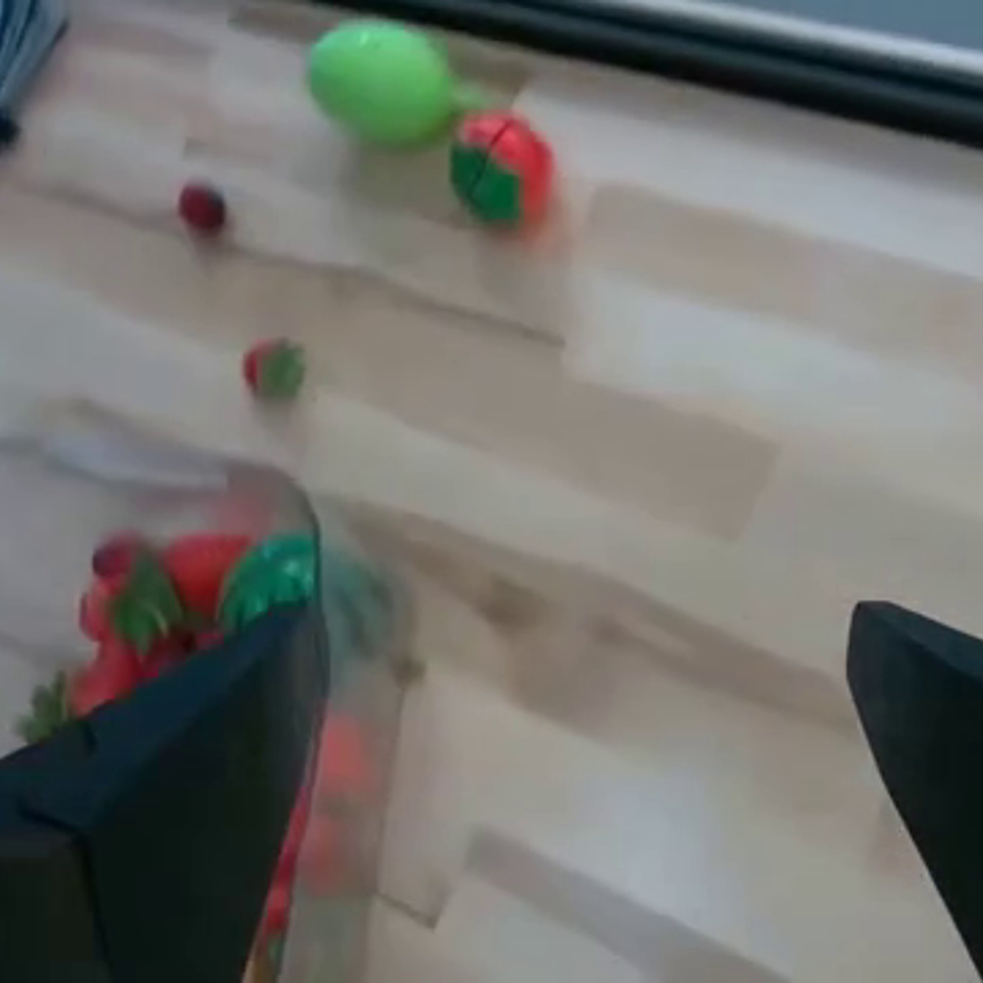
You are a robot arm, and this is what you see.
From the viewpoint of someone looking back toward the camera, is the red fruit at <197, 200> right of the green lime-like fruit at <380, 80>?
yes
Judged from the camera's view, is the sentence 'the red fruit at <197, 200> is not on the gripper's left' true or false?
false
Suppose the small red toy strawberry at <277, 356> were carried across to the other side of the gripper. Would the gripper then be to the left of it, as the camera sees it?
yes
